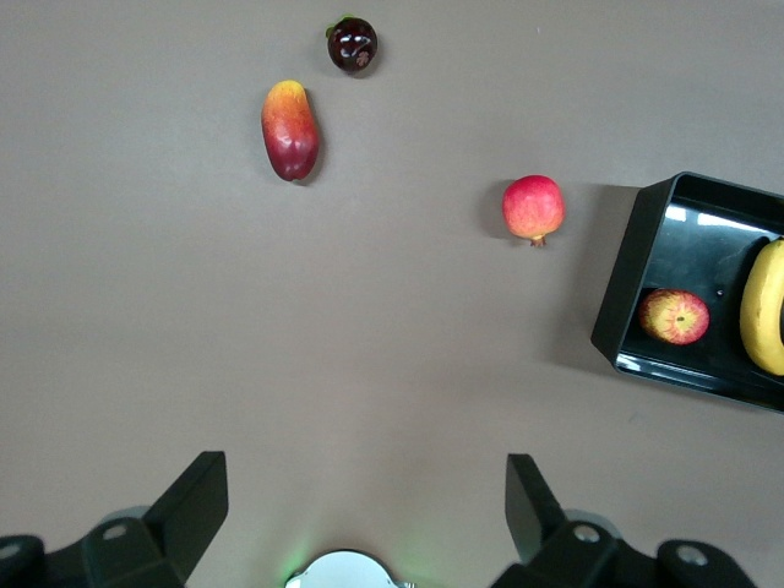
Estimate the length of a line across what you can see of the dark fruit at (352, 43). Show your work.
True size ≈ 6.2 cm
Edge pixels: (329, 55), (375, 32)
Size in the image = √((375 - 329)² + (55 - 32)²) = 51 px
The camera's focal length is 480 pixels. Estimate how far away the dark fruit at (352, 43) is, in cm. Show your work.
Distance from the camera = focal length × true size / size in the image = 480 × 6.2 / 51 = 58.4 cm
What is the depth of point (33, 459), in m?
0.718
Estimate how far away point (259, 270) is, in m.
0.662
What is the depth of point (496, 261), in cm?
64.8
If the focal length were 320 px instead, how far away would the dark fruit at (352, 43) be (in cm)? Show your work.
Distance from the camera = focal length × true size / size in the image = 320 × 6.2 / 51 = 38.9 cm
